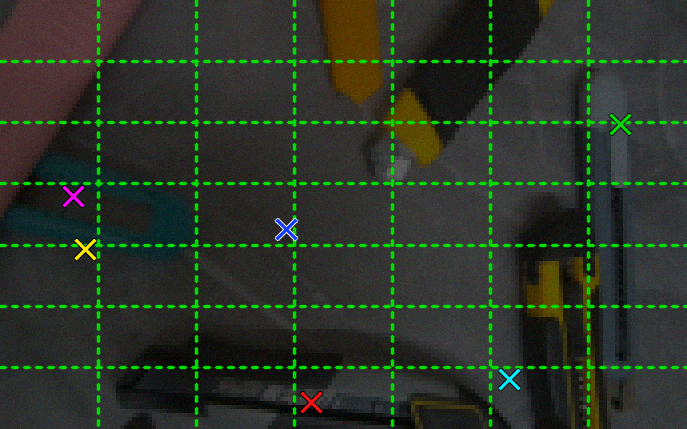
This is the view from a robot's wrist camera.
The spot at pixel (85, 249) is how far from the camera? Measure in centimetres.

15.6cm

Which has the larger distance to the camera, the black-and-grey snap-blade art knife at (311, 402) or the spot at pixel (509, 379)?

the spot at pixel (509, 379)

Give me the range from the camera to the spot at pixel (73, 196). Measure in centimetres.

15.0cm

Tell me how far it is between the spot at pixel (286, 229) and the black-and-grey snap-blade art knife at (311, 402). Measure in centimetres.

6.5cm

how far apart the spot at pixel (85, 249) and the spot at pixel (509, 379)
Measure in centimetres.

19.2cm

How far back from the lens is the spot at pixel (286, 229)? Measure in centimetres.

17.9cm

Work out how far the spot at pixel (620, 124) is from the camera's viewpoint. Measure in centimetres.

21.9cm

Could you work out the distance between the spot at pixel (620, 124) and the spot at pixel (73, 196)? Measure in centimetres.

25.4cm

